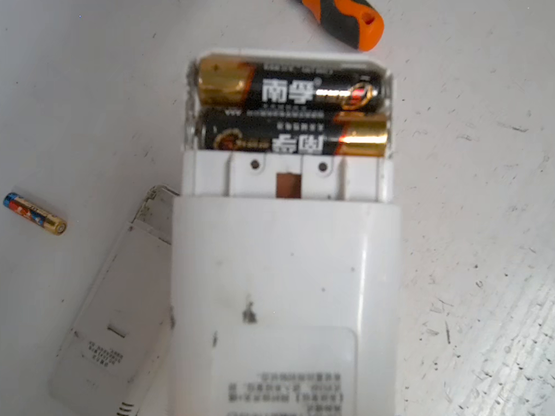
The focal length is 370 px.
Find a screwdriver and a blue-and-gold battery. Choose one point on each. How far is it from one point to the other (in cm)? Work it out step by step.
Screwdriver: at (336, 5), depth ≈ 21.7 cm
Blue-and-gold battery: at (16, 203), depth ≈ 23.6 cm
Offset in the image plane ≈ 23.0 cm
Depth offset = 23.6 − 21.7 = 1.9 cm
Distance = √(offset in the image plane² + depth offset²) = √(23.0² + 1.9²) = 23.1 cm
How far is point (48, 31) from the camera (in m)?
0.26
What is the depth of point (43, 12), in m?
0.27
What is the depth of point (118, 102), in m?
0.25
